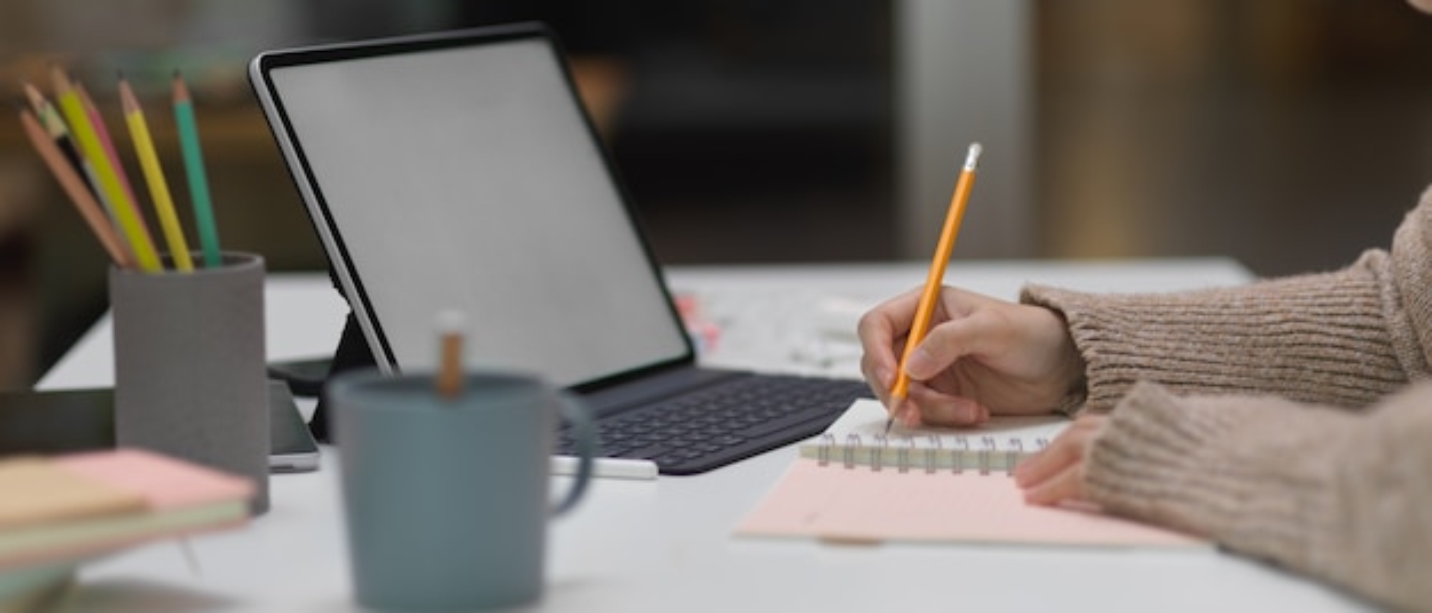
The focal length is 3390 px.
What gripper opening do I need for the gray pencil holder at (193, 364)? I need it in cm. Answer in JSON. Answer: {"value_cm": 6.6}
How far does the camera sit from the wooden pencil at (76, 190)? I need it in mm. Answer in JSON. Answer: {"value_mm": 1434}
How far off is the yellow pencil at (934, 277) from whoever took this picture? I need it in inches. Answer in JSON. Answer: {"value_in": 66.7}
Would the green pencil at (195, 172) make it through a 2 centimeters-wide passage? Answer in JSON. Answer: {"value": true}
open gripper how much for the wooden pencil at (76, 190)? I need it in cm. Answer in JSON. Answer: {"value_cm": 0.8}
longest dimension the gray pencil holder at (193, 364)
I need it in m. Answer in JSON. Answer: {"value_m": 0.111}
